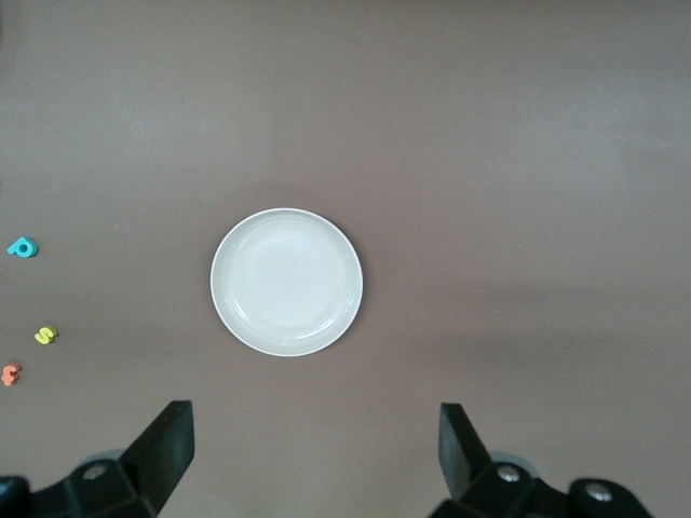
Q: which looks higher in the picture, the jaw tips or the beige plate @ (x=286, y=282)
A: the beige plate @ (x=286, y=282)
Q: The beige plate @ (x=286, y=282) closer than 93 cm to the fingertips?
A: yes
